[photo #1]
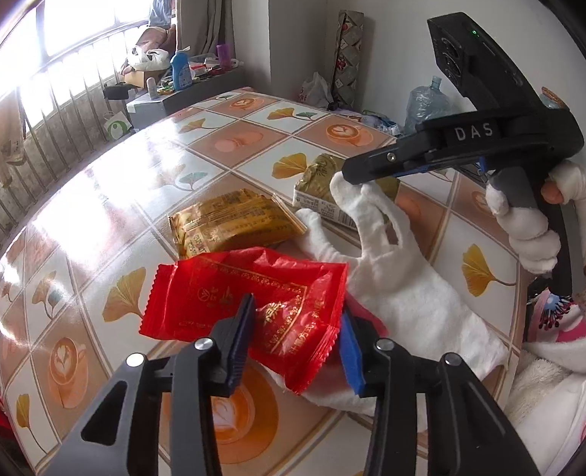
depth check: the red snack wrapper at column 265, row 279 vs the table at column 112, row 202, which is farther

The table

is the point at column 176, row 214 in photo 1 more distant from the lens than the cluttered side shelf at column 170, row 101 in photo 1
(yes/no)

No

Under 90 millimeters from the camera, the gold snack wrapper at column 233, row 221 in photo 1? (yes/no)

No

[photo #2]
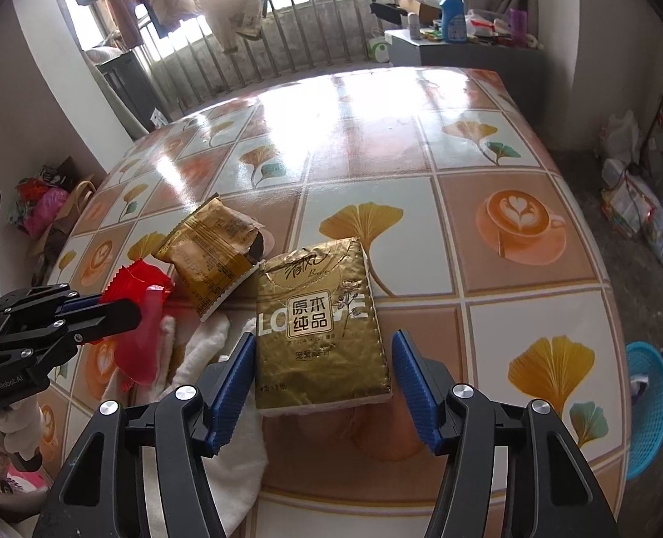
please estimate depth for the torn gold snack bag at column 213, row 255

154 millimeters

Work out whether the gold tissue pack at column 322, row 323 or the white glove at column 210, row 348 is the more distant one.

The white glove

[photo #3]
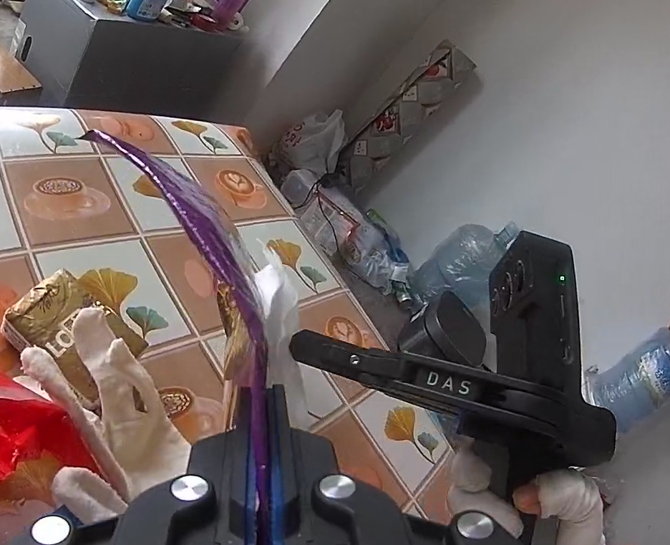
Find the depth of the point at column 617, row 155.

1322 millimeters

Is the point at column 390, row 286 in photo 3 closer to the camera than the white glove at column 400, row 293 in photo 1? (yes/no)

No

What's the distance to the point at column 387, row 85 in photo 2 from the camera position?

282 millimeters

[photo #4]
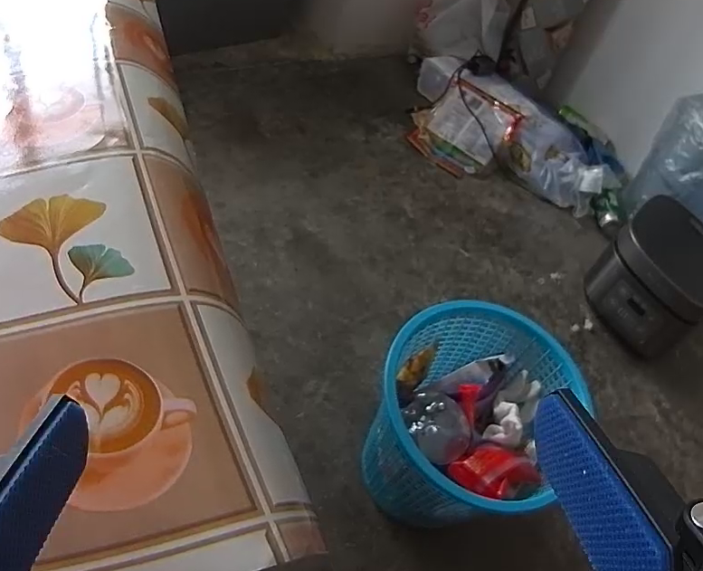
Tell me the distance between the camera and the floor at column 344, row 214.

974 millimeters

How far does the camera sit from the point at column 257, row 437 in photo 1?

86 millimeters

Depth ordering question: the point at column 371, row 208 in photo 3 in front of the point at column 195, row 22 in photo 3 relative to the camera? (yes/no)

No

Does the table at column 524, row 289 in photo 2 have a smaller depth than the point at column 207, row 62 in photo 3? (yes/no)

Yes

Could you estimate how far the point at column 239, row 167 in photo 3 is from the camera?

479 millimeters

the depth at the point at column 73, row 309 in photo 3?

211 millimeters

